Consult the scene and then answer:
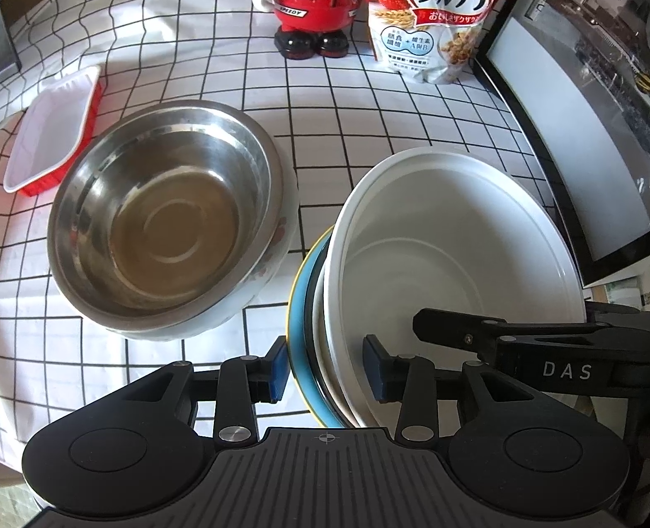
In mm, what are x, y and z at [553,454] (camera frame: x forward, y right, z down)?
(43, 48, 40)

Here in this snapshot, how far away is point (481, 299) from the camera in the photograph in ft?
0.55

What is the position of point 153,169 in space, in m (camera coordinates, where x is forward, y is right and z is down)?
(0.216, -0.139, -0.077)

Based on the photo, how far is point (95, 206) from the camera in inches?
7.17

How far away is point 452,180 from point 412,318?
0.243 ft

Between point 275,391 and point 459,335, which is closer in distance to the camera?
point 275,391

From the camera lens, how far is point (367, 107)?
0.982 ft

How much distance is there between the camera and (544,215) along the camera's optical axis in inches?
5.07

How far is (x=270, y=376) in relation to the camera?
0.313 feet

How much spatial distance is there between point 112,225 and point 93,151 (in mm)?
59

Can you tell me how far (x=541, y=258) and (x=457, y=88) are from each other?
12.51 inches

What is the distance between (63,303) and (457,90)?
499 millimetres

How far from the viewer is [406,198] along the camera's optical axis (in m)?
0.14

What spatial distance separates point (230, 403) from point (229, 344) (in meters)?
0.14

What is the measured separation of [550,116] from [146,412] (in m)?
0.42

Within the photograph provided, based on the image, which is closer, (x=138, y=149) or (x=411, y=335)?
(x=411, y=335)

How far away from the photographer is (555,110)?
25.1 centimetres

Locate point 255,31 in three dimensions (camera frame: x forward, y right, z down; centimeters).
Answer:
(31.3, -8.9, -30.2)

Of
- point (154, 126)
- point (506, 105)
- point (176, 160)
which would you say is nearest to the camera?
point (154, 126)

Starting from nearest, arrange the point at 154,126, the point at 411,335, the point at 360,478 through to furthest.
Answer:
1. the point at 360,478
2. the point at 411,335
3. the point at 154,126

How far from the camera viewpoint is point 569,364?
0.272 feet

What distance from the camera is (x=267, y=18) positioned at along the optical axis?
30.5 centimetres

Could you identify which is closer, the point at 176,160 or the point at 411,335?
the point at 411,335
